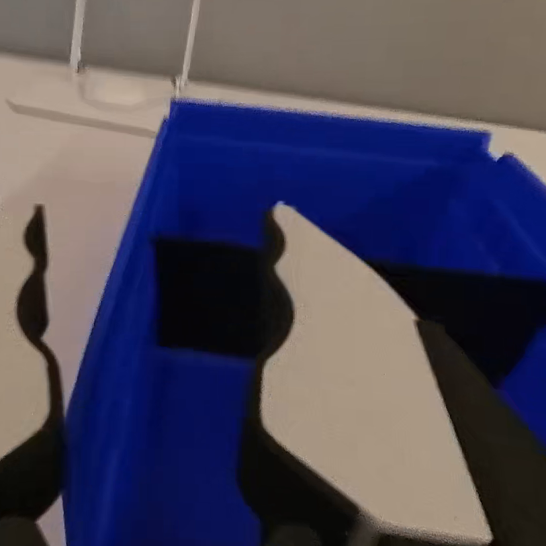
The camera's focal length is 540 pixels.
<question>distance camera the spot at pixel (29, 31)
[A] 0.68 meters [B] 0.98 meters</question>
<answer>A</answer>
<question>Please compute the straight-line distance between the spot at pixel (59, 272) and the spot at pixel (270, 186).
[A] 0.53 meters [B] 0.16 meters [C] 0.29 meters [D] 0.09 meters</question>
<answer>B</answer>
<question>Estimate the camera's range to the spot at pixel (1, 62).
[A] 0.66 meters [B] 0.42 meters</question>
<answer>A</answer>
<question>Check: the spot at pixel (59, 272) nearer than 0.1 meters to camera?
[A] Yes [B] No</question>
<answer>B</answer>
